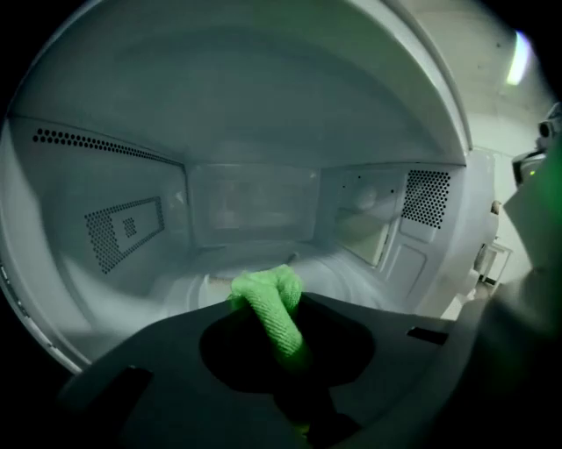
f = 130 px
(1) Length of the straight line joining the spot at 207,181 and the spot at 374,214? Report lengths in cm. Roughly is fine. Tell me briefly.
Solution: 29 cm or so.
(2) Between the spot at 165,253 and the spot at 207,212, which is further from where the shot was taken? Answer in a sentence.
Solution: The spot at 207,212 is further.
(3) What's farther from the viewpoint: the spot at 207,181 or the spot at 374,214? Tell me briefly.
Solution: The spot at 207,181, I'd say.
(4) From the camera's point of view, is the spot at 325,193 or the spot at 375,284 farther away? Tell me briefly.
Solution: The spot at 325,193.
